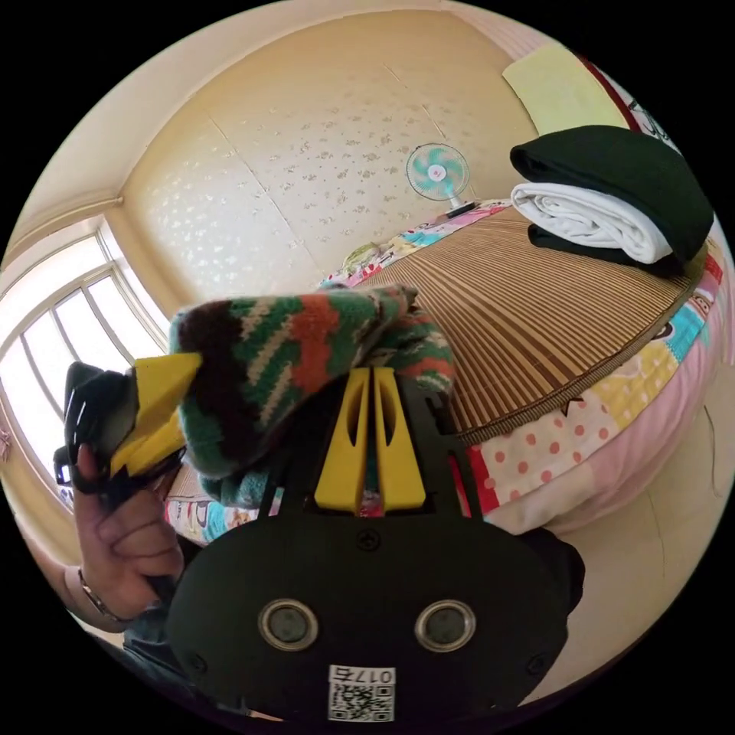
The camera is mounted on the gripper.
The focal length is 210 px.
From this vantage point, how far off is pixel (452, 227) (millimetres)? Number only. 835
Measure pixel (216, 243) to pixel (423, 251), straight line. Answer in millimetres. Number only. 1765
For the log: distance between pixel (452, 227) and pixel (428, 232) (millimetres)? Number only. 214
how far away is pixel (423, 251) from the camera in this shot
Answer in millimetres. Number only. 754
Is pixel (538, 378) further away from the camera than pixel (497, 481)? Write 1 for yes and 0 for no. 1
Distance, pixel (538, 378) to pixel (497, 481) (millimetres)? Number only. 105
